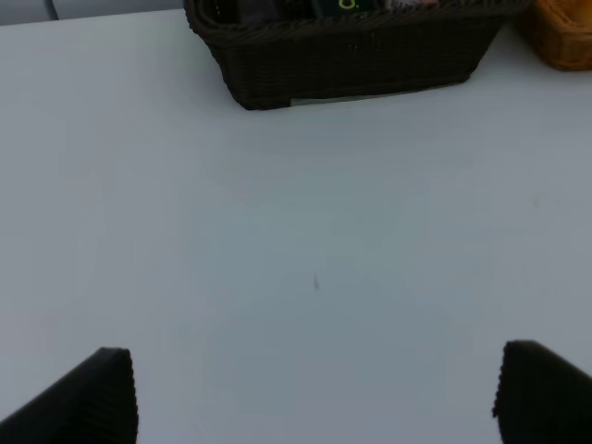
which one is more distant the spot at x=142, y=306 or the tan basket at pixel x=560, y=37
the tan basket at pixel x=560, y=37
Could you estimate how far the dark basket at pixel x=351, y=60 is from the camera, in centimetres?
51.1 centimetres
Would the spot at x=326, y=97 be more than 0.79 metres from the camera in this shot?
no
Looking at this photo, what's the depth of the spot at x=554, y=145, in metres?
0.521 metres
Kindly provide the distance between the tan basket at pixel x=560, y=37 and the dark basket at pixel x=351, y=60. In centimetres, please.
20.6 centimetres
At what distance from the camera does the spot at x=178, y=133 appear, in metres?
0.536 metres
